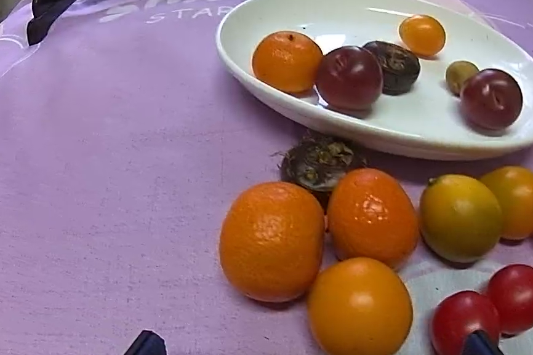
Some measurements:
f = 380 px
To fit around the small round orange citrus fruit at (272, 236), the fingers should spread 3.7 centimetres.
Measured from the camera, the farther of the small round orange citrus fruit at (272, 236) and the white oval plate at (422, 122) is the white oval plate.
